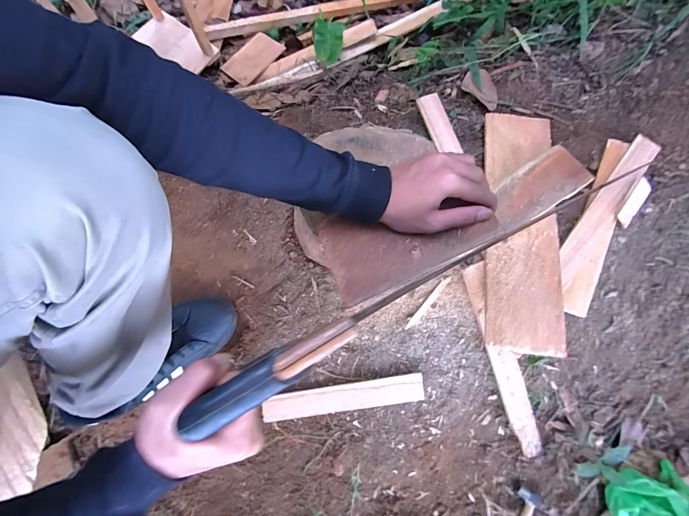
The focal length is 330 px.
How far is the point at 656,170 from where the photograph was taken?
0.524 meters

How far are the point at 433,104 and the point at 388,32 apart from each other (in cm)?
37.8

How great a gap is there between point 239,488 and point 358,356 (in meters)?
0.313

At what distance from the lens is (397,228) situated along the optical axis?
36.6 centimetres

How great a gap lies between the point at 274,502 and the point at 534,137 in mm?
755

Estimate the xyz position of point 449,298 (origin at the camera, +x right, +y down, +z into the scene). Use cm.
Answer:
(16.2, 6.3, 51.5)

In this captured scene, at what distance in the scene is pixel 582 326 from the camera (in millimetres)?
514

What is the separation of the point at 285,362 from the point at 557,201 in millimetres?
486

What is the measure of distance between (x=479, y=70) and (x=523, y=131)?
0.558 ft

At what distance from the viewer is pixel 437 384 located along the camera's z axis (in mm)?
514

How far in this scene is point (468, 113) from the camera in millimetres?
619

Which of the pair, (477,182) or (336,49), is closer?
(477,182)

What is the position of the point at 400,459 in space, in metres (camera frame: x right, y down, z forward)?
(0.087, 0.316, 0.524)

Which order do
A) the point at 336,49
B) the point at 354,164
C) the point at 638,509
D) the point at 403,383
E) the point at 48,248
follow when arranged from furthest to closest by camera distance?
the point at 336,49, the point at 638,509, the point at 403,383, the point at 354,164, the point at 48,248

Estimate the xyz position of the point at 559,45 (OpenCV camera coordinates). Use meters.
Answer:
(0.406, -0.401, 0.632)

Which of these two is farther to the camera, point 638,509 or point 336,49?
point 336,49

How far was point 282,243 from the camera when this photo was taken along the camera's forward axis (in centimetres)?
55.4

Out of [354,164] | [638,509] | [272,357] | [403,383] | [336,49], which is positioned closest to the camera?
[272,357]

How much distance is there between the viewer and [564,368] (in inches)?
20.47

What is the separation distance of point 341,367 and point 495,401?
25.4 centimetres

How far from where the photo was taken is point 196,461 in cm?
24.2

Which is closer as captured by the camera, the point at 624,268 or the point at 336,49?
the point at 624,268

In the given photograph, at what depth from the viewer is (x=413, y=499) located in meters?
0.551
